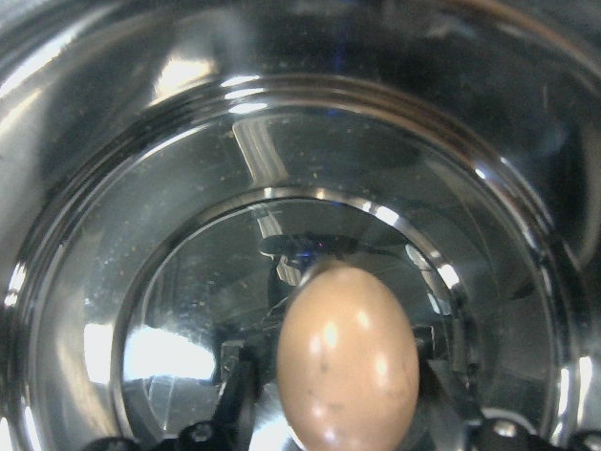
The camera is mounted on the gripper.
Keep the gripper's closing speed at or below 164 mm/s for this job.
(1) which is deeper the spot at (x=265, y=382) or the egg seen at (x=349, y=363)
Tell me briefly.
Solution: It would be the spot at (x=265, y=382).
(2) Which is the more faraway one, the spot at (x=481, y=439) or the spot at (x=397, y=68)? Tell me briefly.
Solution: The spot at (x=397, y=68) is further.
(3) does the spot at (x=258, y=96) sit further than 0.3 m away from the lens
Answer yes or no.
Solution: no
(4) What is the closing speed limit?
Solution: 164 mm/s
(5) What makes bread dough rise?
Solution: Yeast
(6) What depth would a depth sensor at the camera report for the spot at (x=481, y=22)? Measure in metres. Tell me briefly.
Solution: It's about 0.131 m away.
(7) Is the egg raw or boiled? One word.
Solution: Unknown
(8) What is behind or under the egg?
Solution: A shiny round dish
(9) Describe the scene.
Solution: A smooth tan-orange egg is near the bottom of the view, between dark gripper fingers. Behind it is a shiny, round dish with circular rims and bright reflections.
